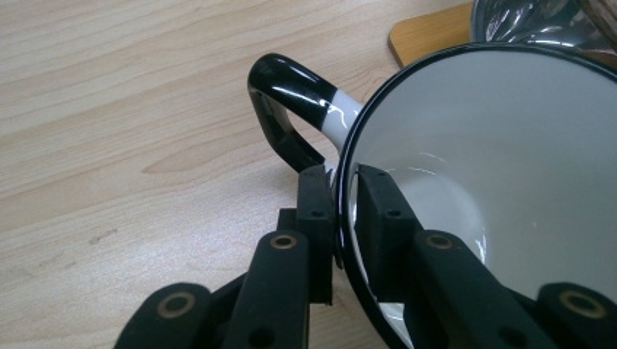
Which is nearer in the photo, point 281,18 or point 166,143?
point 166,143

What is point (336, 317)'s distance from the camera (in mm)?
149

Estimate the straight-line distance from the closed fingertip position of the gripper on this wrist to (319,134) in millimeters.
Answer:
69

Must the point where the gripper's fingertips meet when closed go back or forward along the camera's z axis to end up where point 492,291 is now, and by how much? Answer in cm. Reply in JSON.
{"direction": "back", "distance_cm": 5.7}

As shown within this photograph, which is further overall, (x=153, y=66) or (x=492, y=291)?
(x=153, y=66)

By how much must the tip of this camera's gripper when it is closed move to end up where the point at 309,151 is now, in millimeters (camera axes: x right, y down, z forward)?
(-10, -16, 27)

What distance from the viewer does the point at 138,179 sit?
0.165 metres

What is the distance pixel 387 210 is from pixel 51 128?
189 mm

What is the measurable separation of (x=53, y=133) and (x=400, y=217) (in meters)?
0.191

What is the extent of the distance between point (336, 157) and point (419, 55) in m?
0.083

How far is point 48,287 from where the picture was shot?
5.88 inches

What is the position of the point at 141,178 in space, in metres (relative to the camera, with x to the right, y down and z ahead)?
(-0.088, 0.002, 0.166)

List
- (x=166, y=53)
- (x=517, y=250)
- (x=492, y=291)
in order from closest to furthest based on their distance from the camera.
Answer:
1. (x=492, y=291)
2. (x=517, y=250)
3. (x=166, y=53)

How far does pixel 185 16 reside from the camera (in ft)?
0.641

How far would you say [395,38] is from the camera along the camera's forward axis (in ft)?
0.630

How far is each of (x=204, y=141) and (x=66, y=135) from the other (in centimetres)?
7.6

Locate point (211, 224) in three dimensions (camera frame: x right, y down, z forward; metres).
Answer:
(-0.049, 0.026, 0.160)

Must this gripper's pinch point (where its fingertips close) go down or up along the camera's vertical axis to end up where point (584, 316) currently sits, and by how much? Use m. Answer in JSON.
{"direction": "down", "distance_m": 0.017}

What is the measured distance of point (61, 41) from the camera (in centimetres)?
18.8

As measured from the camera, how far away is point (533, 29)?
166 millimetres

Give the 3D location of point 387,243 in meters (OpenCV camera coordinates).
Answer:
(0.019, 0.017, 0.076)

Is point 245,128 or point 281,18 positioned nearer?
point 245,128

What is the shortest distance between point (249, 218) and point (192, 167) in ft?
0.137

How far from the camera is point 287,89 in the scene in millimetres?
98

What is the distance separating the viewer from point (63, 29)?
19.0 centimetres

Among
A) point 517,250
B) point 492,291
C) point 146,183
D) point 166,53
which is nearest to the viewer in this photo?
point 492,291

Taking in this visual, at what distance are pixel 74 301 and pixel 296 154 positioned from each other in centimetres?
12.6
